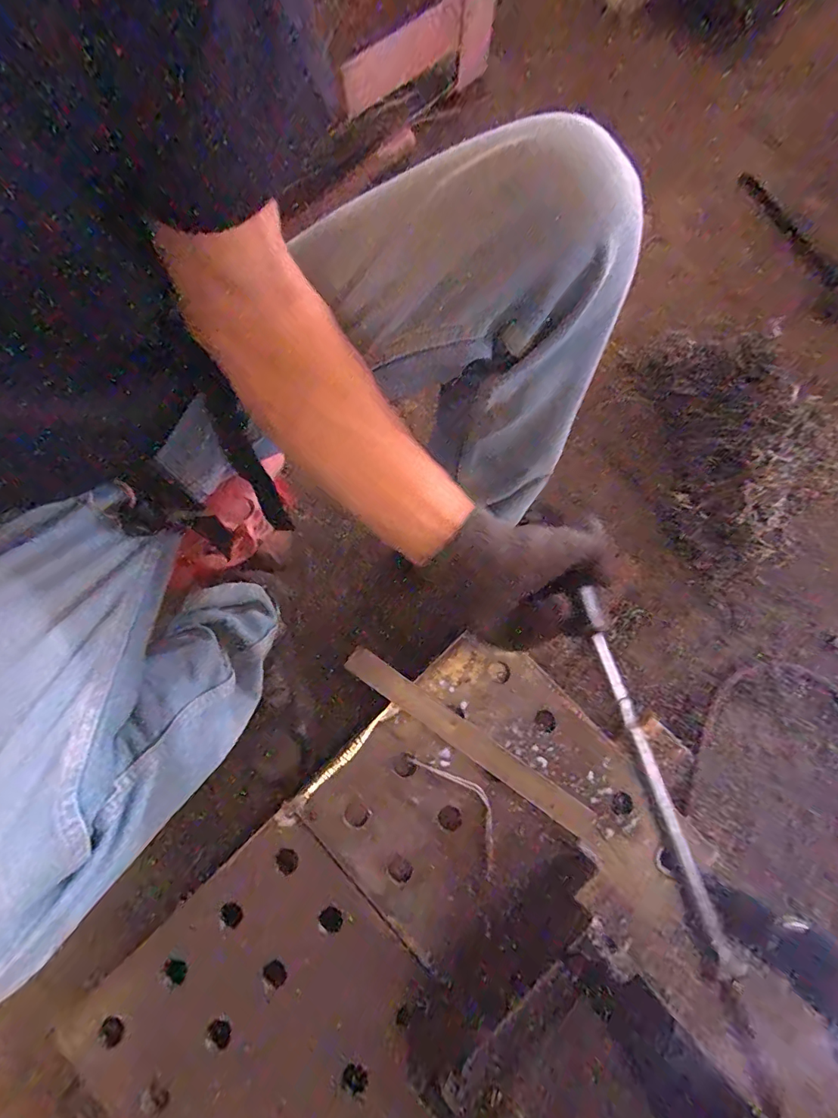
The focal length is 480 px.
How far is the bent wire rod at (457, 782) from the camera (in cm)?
52.8
